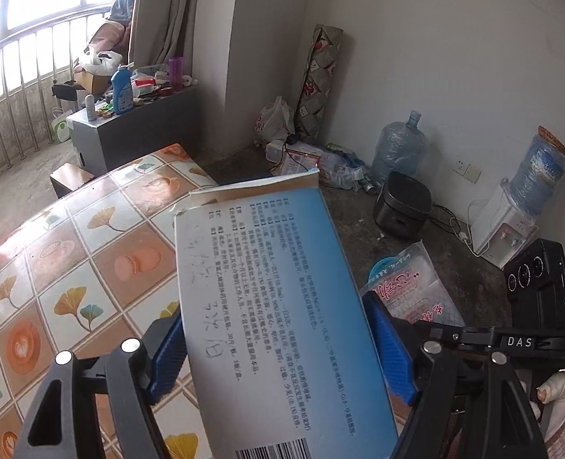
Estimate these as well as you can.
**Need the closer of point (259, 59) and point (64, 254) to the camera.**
point (64, 254)

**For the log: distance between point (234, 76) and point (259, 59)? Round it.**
roughly 20 centimeters

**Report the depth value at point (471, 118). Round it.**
roughly 102 centimeters

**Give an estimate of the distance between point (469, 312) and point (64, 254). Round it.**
roughly 132 centimeters

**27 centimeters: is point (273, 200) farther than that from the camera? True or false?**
false

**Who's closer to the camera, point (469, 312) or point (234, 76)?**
point (469, 312)

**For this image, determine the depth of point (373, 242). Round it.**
roughly 107 centimeters

